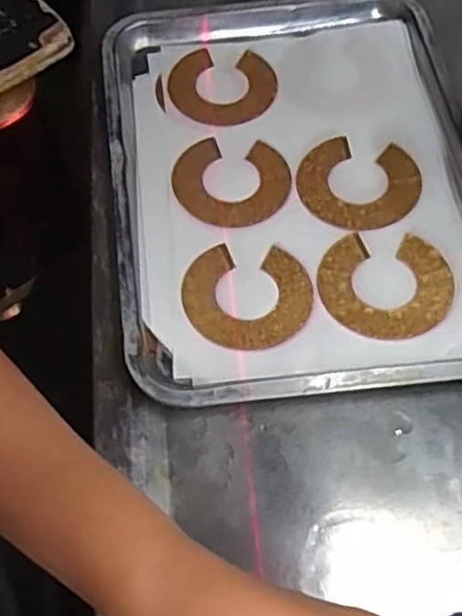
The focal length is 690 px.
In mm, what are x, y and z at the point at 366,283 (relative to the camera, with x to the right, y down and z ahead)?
(87, -15, 467)

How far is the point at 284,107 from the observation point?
548 millimetres

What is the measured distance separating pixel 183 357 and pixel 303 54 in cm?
28.7

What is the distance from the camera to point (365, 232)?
48.9cm

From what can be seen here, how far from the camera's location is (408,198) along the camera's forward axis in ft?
1.637

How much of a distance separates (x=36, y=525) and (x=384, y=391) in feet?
0.799

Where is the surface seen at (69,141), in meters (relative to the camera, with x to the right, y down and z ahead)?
(-0.138, -0.140, 0.585)

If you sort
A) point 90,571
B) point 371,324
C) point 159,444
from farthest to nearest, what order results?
point 371,324 > point 159,444 > point 90,571

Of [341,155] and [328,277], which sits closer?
[328,277]

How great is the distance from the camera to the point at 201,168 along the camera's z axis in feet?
1.681

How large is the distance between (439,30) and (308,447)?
42.8 centimetres

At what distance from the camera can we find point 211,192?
1.649 ft

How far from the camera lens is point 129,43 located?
1.858 feet

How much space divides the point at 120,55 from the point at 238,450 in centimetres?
33.9

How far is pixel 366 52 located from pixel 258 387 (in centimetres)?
30.3

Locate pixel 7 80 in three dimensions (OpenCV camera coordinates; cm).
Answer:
(-15.1, -15.3, 46.3)

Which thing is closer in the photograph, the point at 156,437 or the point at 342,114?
the point at 156,437

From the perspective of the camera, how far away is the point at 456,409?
43.0 centimetres

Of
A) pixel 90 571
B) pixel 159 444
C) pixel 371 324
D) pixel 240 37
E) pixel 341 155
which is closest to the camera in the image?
pixel 90 571

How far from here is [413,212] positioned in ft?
1.615

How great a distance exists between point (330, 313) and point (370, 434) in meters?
0.082

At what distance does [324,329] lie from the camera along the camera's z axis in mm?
444

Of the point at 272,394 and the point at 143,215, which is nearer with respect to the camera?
the point at 272,394
